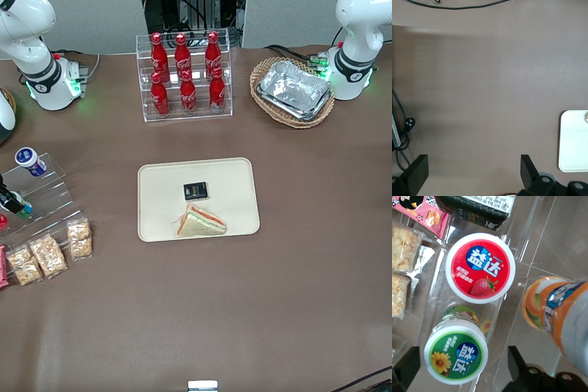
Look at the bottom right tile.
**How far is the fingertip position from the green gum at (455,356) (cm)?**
2.5 cm from the fingertips.

